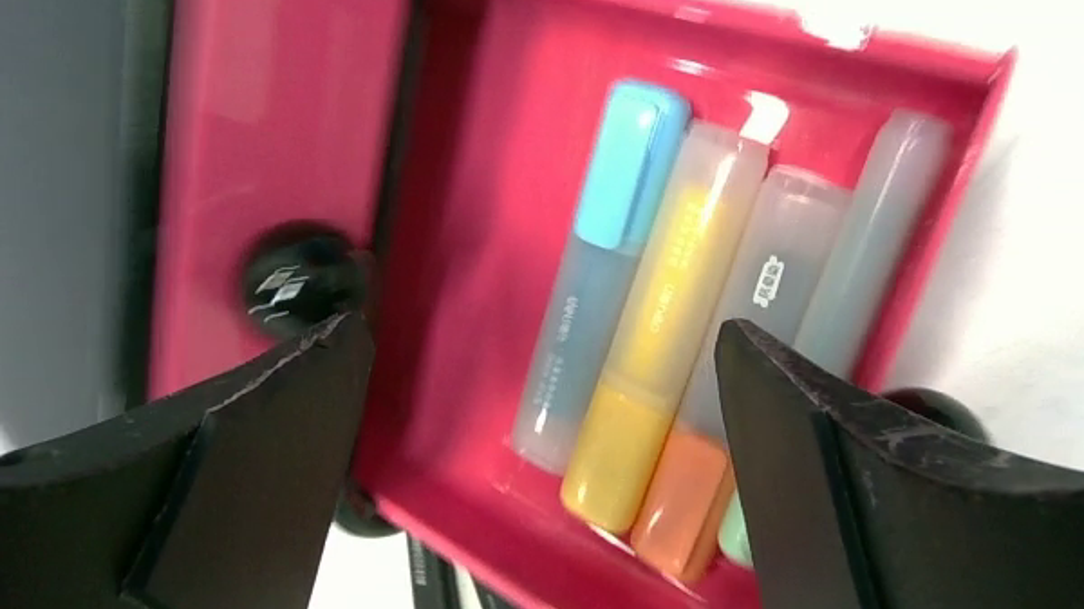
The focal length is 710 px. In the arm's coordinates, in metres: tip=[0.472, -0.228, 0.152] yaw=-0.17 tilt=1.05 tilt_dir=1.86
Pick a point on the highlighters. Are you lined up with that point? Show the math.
Highlighters: pixel (680, 304)
Spot straight below the gripper: (656, 319)
Offset right in the picture: about 0.006 m
Offset up in the picture: about 0.004 m
Picture right, in the arm's axes = (cos(yaw), sin(yaw)) = (cos(-0.17), sin(-0.17)) = (0.986, -0.169)
Picture up, in the arm's axes = (-sin(yaw), cos(yaw)) = (0.169, 0.986)
Move = offset right * picture right + offset up * picture up = 0.006 * (0.986, -0.169) + 0.004 * (0.169, 0.986) = (0.007, 0.003) m
Goal = tip + move = (0.472, -0.228) + (0.007, 0.003) = (0.479, -0.225) m
Distance to move = sqrt(0.007^2 + 0.003^2) = 0.008 m
Lined up (within 0.02 m)? 0.008 < 0.02, so yes
